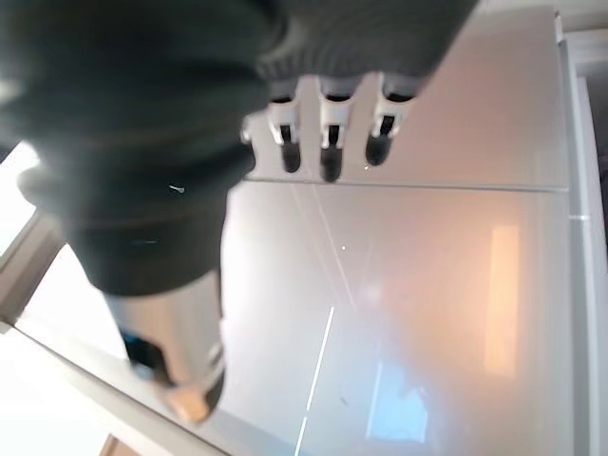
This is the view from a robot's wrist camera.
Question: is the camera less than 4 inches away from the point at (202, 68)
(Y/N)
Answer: Y

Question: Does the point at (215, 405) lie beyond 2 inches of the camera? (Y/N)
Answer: Y

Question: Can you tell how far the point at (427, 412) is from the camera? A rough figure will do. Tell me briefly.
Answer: Its depth is about 13 inches.

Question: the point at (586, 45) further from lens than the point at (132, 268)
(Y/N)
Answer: Y

